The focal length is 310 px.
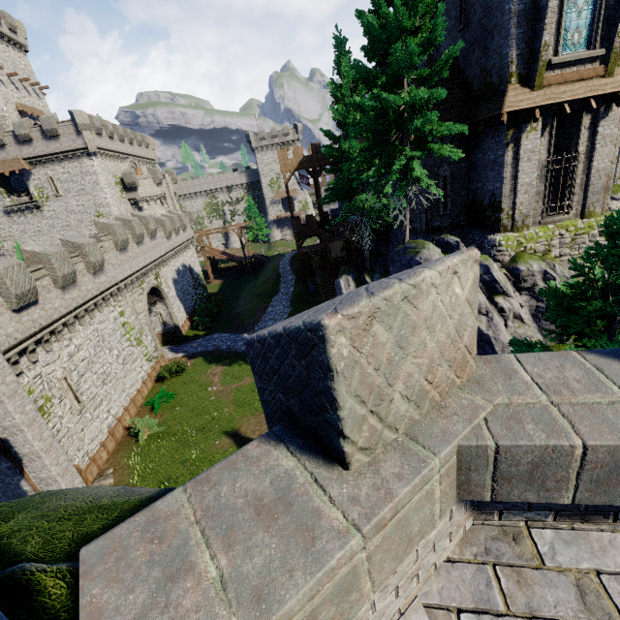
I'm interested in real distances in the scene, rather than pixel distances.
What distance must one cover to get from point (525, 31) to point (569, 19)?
1.88 m

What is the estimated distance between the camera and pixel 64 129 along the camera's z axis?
1361 inches

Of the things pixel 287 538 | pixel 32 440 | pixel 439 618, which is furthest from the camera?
pixel 32 440

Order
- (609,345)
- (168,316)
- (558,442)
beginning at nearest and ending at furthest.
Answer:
(558,442) → (609,345) → (168,316)

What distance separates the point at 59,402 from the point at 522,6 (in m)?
27.7

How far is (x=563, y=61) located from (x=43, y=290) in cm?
2623

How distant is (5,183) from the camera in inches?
1446

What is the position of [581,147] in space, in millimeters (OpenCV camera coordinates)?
(13354, -7974, 15234)

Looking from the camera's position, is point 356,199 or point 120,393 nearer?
point 356,199

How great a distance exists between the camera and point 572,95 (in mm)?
13977

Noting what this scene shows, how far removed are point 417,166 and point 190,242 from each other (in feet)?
112

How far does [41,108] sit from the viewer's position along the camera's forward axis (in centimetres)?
4441

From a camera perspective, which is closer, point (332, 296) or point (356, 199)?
point (356, 199)

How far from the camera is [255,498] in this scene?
68.8 inches

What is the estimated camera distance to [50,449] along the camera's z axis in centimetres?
1388

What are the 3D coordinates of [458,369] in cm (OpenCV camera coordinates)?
(108, 43, 225)

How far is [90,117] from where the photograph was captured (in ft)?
117

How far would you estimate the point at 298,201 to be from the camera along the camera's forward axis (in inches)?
2783

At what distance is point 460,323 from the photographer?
83.4 inches

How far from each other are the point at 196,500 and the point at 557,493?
2182 millimetres

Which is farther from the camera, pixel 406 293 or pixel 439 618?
pixel 439 618

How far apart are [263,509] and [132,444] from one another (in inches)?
823

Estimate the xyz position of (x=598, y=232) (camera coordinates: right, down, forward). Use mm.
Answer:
(15195, -4111, 16344)
